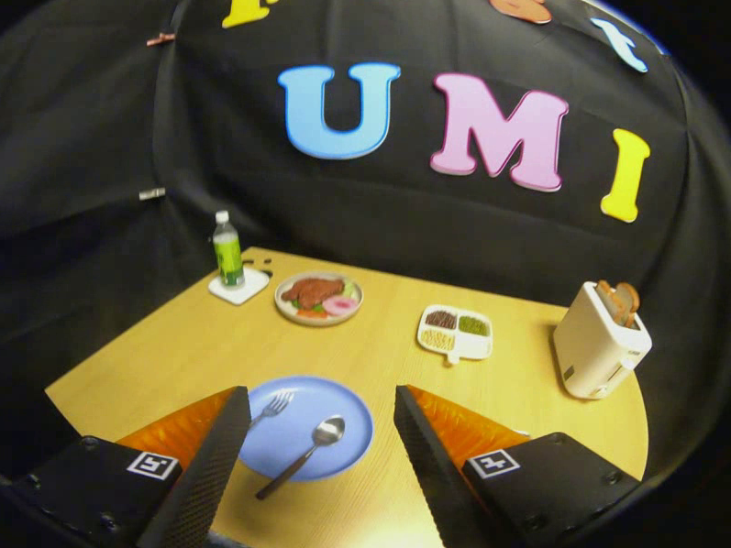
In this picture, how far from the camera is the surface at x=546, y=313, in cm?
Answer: 68.7 centimeters
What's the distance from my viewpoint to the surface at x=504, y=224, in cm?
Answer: 71.3 centimeters
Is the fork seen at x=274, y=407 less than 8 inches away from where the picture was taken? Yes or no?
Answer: No
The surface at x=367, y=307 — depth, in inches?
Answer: 27.7 inches
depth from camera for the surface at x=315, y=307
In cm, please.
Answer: 66.8 centimeters
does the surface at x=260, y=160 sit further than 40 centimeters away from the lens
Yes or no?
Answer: Yes
